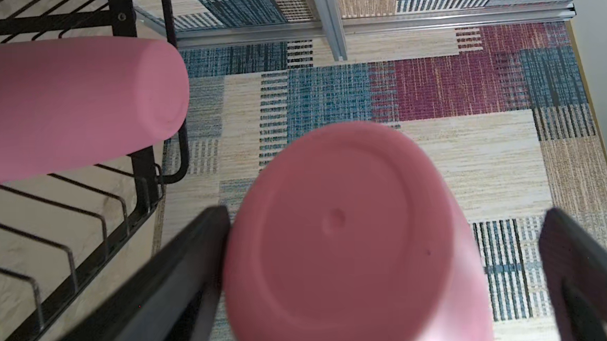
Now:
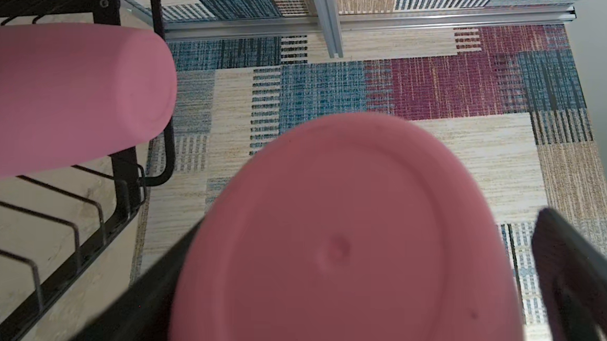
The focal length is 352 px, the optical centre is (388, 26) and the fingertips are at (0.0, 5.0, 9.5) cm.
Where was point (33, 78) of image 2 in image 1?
[64, 86]
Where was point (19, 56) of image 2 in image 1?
[49, 68]
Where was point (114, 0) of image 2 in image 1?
[131, 14]
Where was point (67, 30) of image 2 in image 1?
[90, 43]
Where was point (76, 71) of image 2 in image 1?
[101, 79]
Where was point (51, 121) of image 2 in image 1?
[81, 123]
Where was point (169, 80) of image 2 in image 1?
[182, 86]
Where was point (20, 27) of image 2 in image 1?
[48, 41]
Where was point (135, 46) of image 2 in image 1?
[151, 56]
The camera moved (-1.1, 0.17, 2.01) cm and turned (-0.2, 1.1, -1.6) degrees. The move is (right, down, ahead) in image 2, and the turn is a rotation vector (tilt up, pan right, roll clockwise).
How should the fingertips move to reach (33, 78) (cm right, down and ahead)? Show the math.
In image 1: (64, 86)
Lens distortion: small
Without the rotation = (64, 86) rotated by (0.2, -1.1, 1.6) degrees = (50, 76)
Shift in x = 50 - 33 = 17 px
Pixels from centre = 50 - 388 = -338 px
Depth = (focal length · move right - pixels from centre · move ahead) / shift = (352 · (-1.1) - (-338) · 2.01) / 17 = (-387.2 - (-679.38)) / 17 = 292.18 / 17 = 17.2 cm
Right of the camera ≈ -17.4 cm
Down from the camera ≈ 2.4 cm
Offset = (right, down, depth) - fingertips = (-17.4, 2.4, 17.2) - (0.0, 5.0, 9.5) = (-17.4, -2.6, 7.7) cm
Between the fingers? no
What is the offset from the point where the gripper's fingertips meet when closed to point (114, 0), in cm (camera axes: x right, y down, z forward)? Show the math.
In image 1: (131, 14)
Lens distortion: small
Without the rotation = (131, 14) rotated by (0.2, -1.1, 1.6) degrees = (121, 5)
Shift in x = 121 - 114 = 7 px, too small to triangulate
Estimated depth ≈ 25.4 cm
Right of the camera = (x - centre x) · depth / focal length = (114 - 388) · 25.4 / 352 = -19.8 cm
Down from the camera = (y - centre y) · depth / focal length = (0 - 26) · 25.4 / 352 = -1.9 cm
Offset = (right, down, depth) - fingertips = (-19.8, -1.9, 25.4) - (0.0, 5.0, 9.5) = (-19.8, -6.9, 15.9) cm
Between the fingers? no
